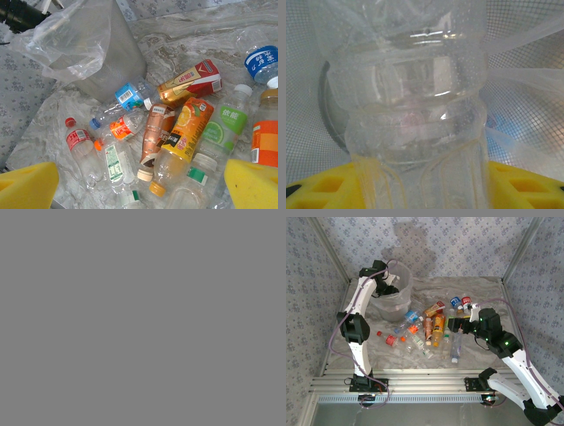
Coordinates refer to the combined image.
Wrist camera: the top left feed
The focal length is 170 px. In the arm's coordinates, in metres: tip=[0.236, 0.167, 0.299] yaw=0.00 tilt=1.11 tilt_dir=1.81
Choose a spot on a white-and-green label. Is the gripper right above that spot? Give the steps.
White-and-green label: at (115, 163)
Where the gripper would land: (206, 203)
Error right in the picture ~ -0.166 m
Error up in the picture ~ 0.081 m
Picture right, in the arm's axes = (cos(yaw), sin(yaw)) = (cos(0.00), sin(0.00)) = (1.000, 0.000)
Picture up, in the arm's axes = (-sin(yaw), cos(yaw)) = (0.000, 1.000)
Move = error right * picture right + error up * picture up = -0.166 * (1.000, 0.000) + 0.081 * (0.000, 1.000) = (-0.166, 0.081) m
Target = tip + move = (0.236, 0.167) + (-0.166, 0.081) = (0.070, 0.248) m
Distance to move = sqrt((-0.166)**2 + 0.081**2) = 0.185 m
Lined up (within 0.02 m)? 0.185 >= 0.02, so no
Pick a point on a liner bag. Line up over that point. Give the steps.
Liner bag: at (65, 43)
Where the gripper would land: (206, 203)
Error right in the picture ~ -0.155 m
Error up in the picture ~ 0.237 m
Picture right, in the arm's axes = (cos(yaw), sin(yaw)) = (cos(0.00), sin(0.00)) = (1.000, 0.000)
Picture up, in the arm's axes = (-sin(yaw), cos(yaw)) = (0.000, 1.000)
Move = error right * picture right + error up * picture up = -0.155 * (1.000, 0.000) + 0.237 * (0.000, 1.000) = (-0.155, 0.237) m
Target = tip + move = (0.236, 0.167) + (-0.155, 0.237) = (0.081, 0.404) m
Distance to move = sqrt((-0.155)**2 + 0.237**2) = 0.283 m
Lined up already (within 0.02 m)? 0.283 >= 0.02, so no
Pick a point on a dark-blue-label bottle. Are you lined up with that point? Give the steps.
Dark-blue-label bottle: at (263, 61)
Where the gripper would land: (206, 203)
Error right in the picture ~ 0.161 m
Error up in the picture ~ 0.227 m
Picture right, in the arm's axes = (cos(yaw), sin(yaw)) = (cos(0.00), sin(0.00)) = (1.000, 0.000)
Picture up, in the arm's axes = (-sin(yaw), cos(yaw)) = (0.000, 1.000)
Move = error right * picture right + error up * picture up = 0.161 * (1.000, 0.000) + 0.227 * (0.000, 1.000) = (0.161, 0.227) m
Target = tip + move = (0.236, 0.167) + (0.161, 0.227) = (0.397, 0.394) m
Distance to move = sqrt(0.161**2 + 0.227**2) = 0.278 m
Lined up (within 0.02 m)? 0.278 >= 0.02, so no
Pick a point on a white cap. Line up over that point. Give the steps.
White cap: at (243, 89)
Where the gripper would land: (206, 203)
Error right in the picture ~ 0.115 m
Error up in the picture ~ 0.188 m
Picture right, in the arm's axes = (cos(yaw), sin(yaw)) = (cos(0.00), sin(0.00)) = (1.000, 0.000)
Picture up, in the arm's axes = (-sin(yaw), cos(yaw)) = (0.000, 1.000)
Move = error right * picture right + error up * picture up = 0.115 * (1.000, 0.000) + 0.188 * (0.000, 1.000) = (0.115, 0.188) m
Target = tip + move = (0.236, 0.167) + (0.115, 0.188) = (0.351, 0.355) m
Distance to move = sqrt(0.115**2 + 0.188**2) = 0.220 m
Lined up already (within 0.02 m)? 0.220 >= 0.02, so no
